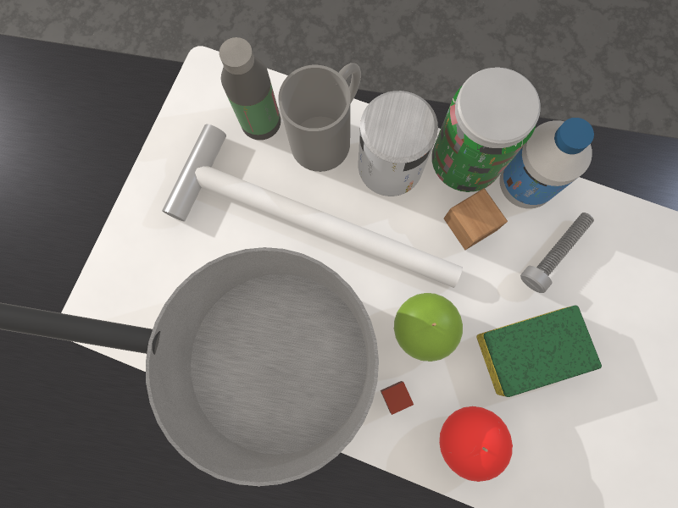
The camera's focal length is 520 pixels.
the mug at column 319, row 107 to the pot at column 246, row 363 dist: 11.6 in.
the spot at pixel column 301, row 229 depth: 23.1 in.
the pot at column 246, row 363 z distance from camera: 21.9 in.
the sponge at column 538, row 351 distance from the spot at pixel column 141, row 313: 16.5 in.
the spot at pixel column 5, row 19 depth estimate: 55.8 in.
